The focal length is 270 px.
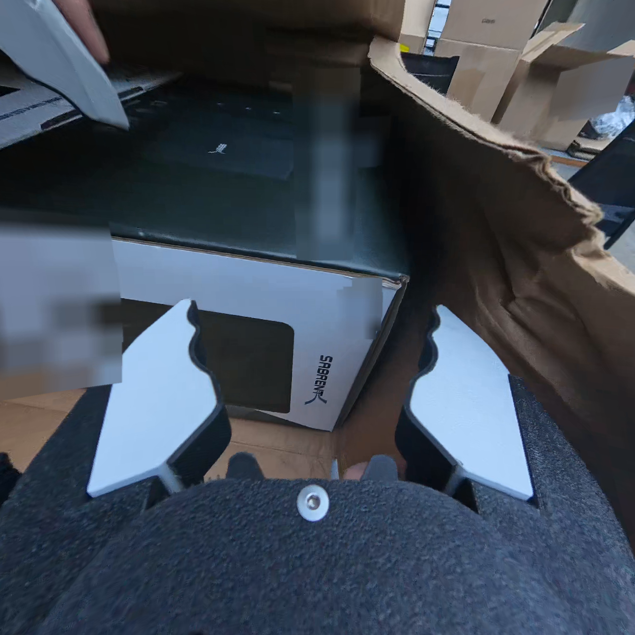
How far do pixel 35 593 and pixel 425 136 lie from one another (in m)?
0.21

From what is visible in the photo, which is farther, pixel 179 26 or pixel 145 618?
pixel 179 26

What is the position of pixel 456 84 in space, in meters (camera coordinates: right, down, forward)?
(0.850, -1.430, 1.632)

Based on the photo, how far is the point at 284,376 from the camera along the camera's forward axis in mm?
218

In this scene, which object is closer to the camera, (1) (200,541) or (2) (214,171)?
(1) (200,541)

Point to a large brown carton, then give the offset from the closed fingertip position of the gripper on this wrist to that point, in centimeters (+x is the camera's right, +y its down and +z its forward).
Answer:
(498, 275), offset (7.3, -0.7, -3.8)

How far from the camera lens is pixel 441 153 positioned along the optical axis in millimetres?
134

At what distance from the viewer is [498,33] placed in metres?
1.45

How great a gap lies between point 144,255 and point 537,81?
2362mm

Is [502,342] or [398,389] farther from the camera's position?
[398,389]

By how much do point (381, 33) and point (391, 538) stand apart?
420 millimetres

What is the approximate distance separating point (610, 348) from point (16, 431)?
1.495 ft

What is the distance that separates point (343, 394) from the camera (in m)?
0.23

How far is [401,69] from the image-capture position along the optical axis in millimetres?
179

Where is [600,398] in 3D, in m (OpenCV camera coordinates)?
(0.080, 0.023, 0.076)

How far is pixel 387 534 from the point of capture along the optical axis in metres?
0.04

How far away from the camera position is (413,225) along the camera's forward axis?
0.17 m

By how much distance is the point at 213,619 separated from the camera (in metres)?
0.04
